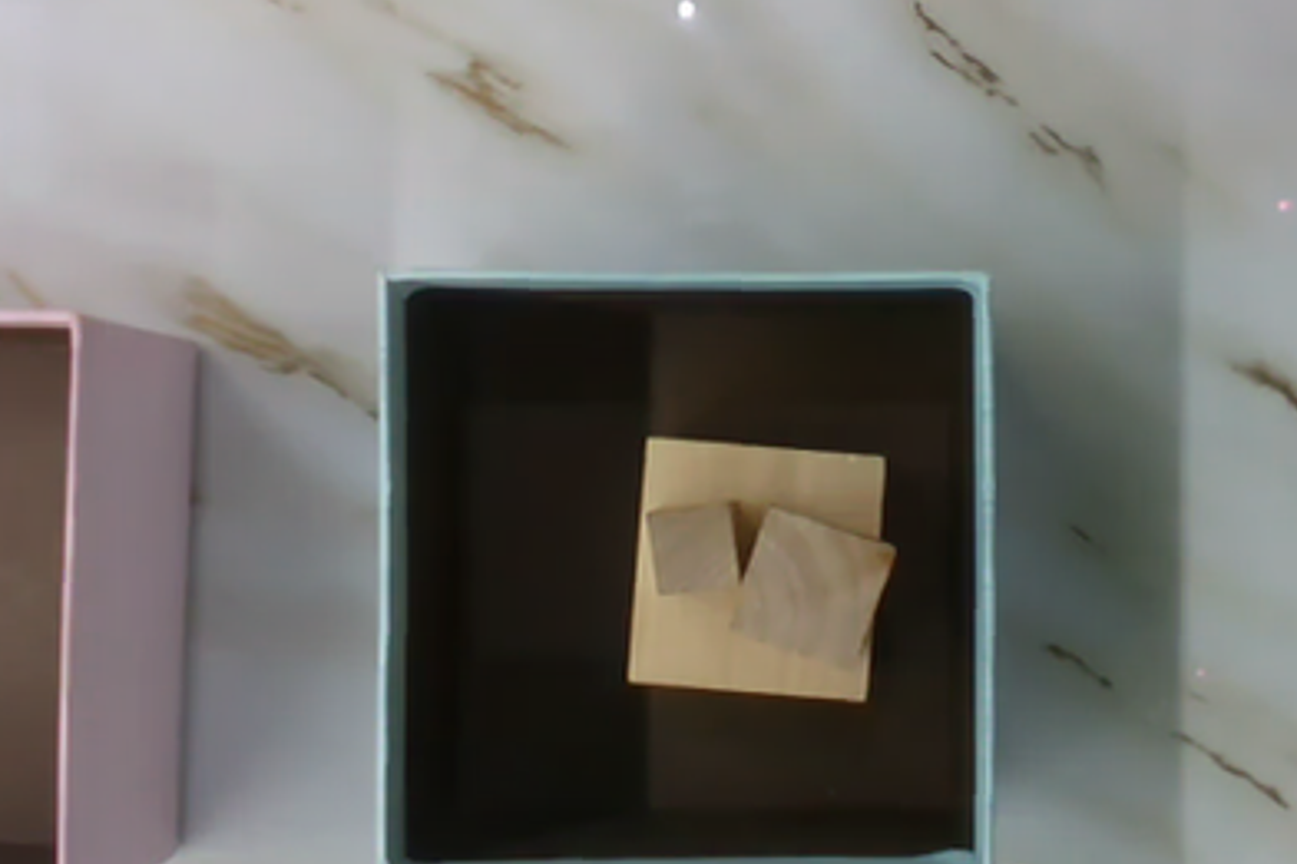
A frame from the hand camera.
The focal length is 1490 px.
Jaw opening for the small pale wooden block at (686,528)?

It's about 2.0 cm across.

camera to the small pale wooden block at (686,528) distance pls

The camera is 34.7 cm from the small pale wooden block at (686,528).

